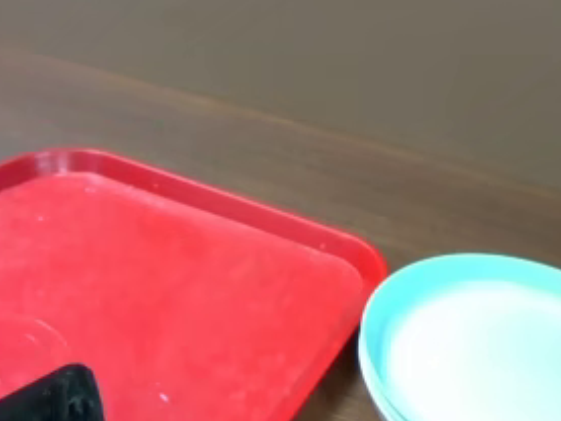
Need the camera-distance difference: the spot at (11, 171) minus the plates @ (529, 385). Give it in inches. Round it.
Estimated 6 inches.
Need the camera-distance difference: the spot at (239, 69) minus the spot at (430, 177). Give it in inches. Round it.
Estimated 5 inches.
Need the camera-distance difference: the spot at (389, 294) minus the spot at (402, 401). Give it in inches. Round it.
Estimated 2 inches.
Need the camera-distance difference: the spot at (553, 150) minus the spot at (527, 345). Give it in inches. Round it.
Estimated 8 inches.
How far into the scene is the tray @ (82, 324), counting from the camera in inches? Round it.
Approximately 15 inches.
Tell me how far it is between the tray @ (82, 324) and the plates @ (529, 385). Give it in inches. Round it.
I'd say 10 inches.
